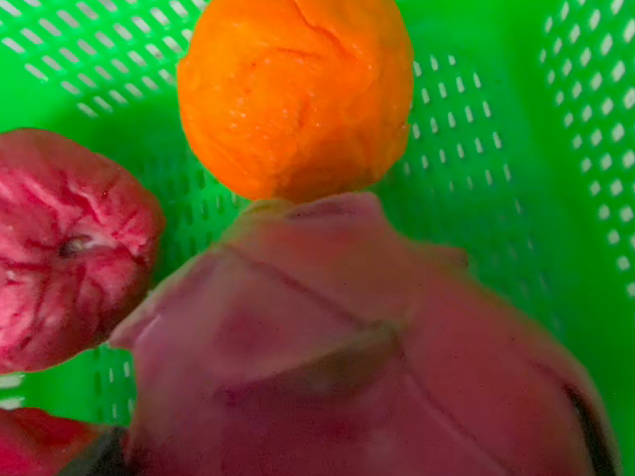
Please tell me the depth of the bumpy red ball located at 28,252 as seen from the camera.
Answer:
17.0 cm
camera to the point at 573,120 distance pls
Answer:
14.9 cm
What is the distance between the bumpy red ball located at 28,252 and the orange ball located at 297,67, measured point to point?
Answer:
9.4 cm
